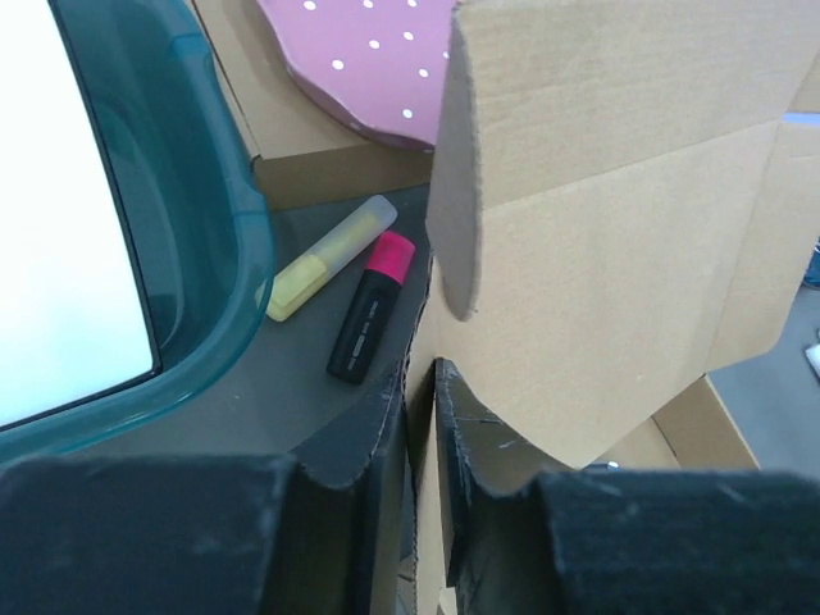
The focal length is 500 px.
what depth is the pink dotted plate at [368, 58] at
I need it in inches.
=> 12.2 inches
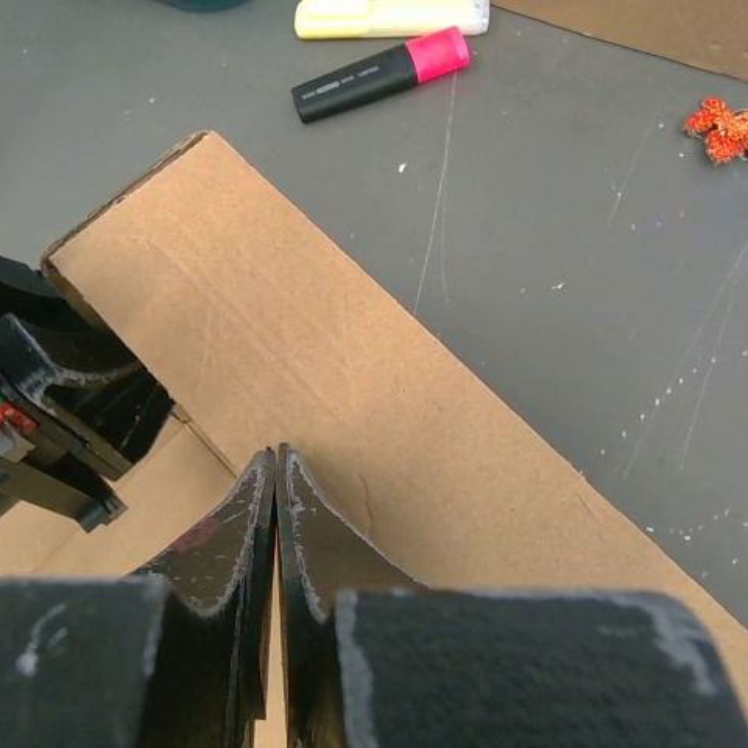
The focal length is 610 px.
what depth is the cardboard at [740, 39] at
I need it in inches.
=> 12.9 inches
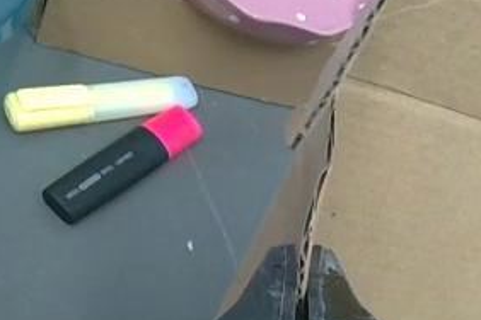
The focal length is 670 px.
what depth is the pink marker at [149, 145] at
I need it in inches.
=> 15.2 inches
